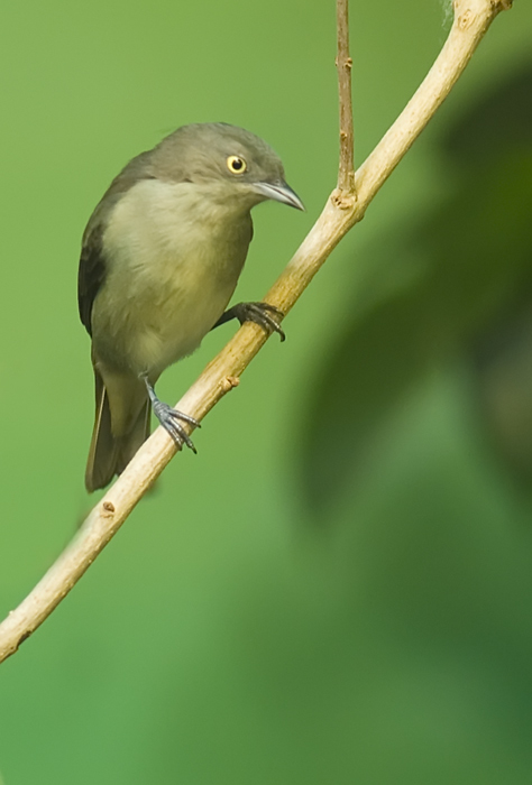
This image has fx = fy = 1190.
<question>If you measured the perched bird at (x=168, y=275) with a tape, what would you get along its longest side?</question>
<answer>0.085 m</answer>
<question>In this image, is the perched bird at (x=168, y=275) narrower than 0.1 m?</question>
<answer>yep</answer>
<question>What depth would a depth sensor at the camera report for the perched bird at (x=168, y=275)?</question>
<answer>0.256 m</answer>
